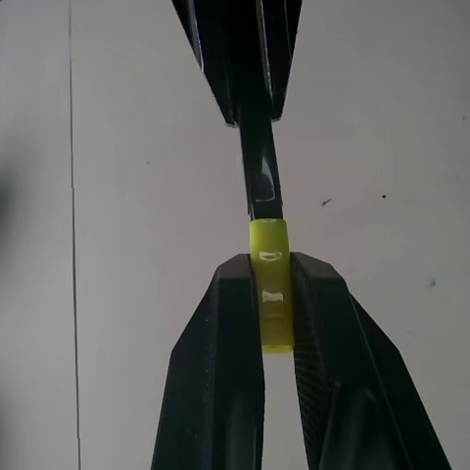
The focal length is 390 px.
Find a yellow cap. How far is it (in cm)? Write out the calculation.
Position in the image: (267, 232)
Edge pixels: (267, 220), (277, 352)
Size in the image = √((277 − 267)² + (352 − 220)²) = 132 px
Physical size ≈ 3.1 cm
Depth = focal length × physical size / size in the image = 390 × 3.1 / 132 = 9.2 cm
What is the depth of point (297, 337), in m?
0.082
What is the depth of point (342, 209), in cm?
19.2
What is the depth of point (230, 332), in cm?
6.6
